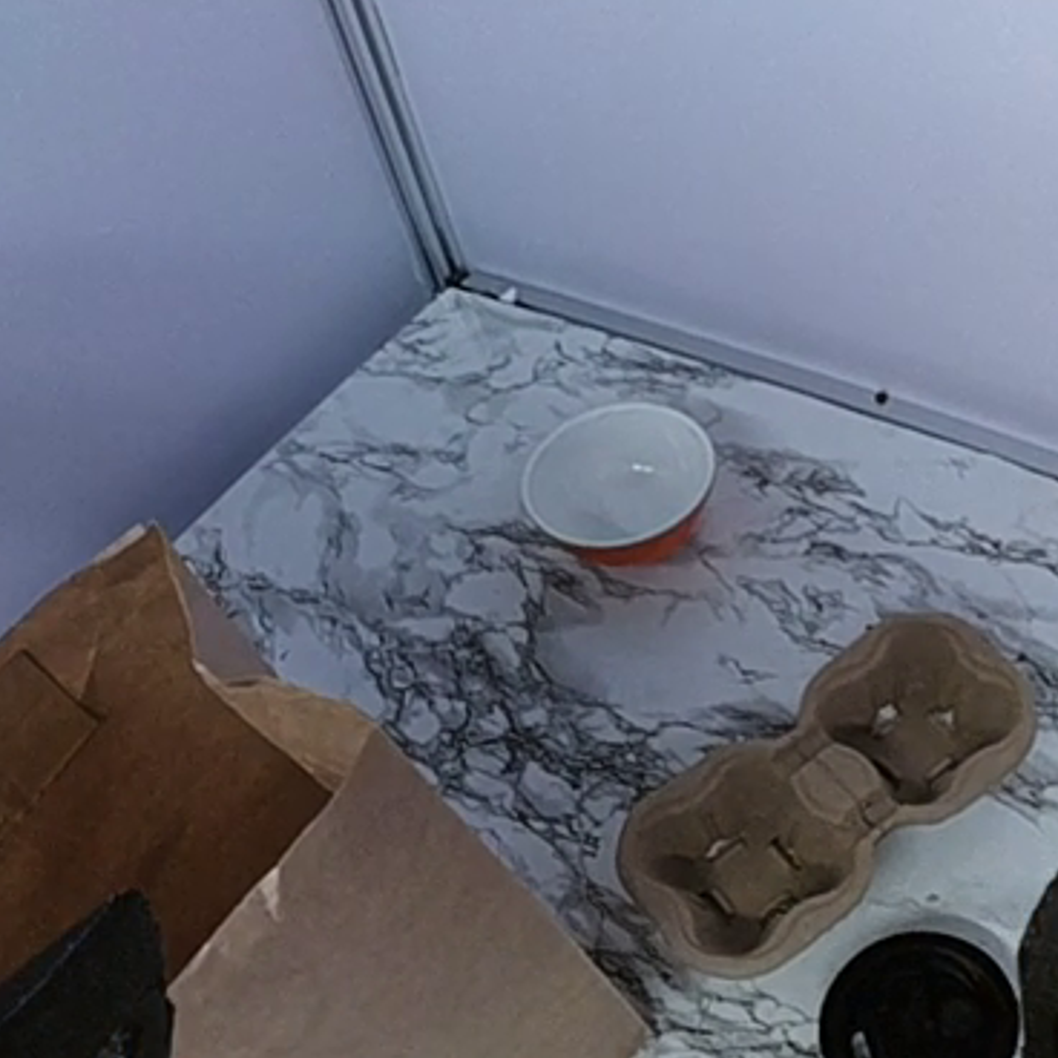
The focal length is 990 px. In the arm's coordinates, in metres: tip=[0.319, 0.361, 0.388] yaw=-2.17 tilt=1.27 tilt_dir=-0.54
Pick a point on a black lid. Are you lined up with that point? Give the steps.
Black lid: at (918, 1016)
Spot straight below the gripper: below the picture
Offset right in the picture ≈ 0.070 m
Offset up in the picture ≈ 0.072 m
Picture right, in the arm's axes = (cos(yaw), sin(yaw)) = (cos(-2.17), sin(-2.17)) = (-0.564, -0.826)
Picture up, in the arm's axes = (-sin(yaw), cos(yaw)) = (0.826, -0.564)
Move = offset right × picture right + offset up × picture up = 0.070 × (-0.564, -0.826) + 0.072 × (0.826, -0.564) = (0.020, -0.098) m
New position = tip + move = (0.319, 0.361) + (0.020, -0.098) = (0.339, 0.263) m
Length of the move = √(0.020² + (-0.098)²) = 0.100 m
Lined up (within 0.02 m)? 0.100 ≥ 0.02, so no
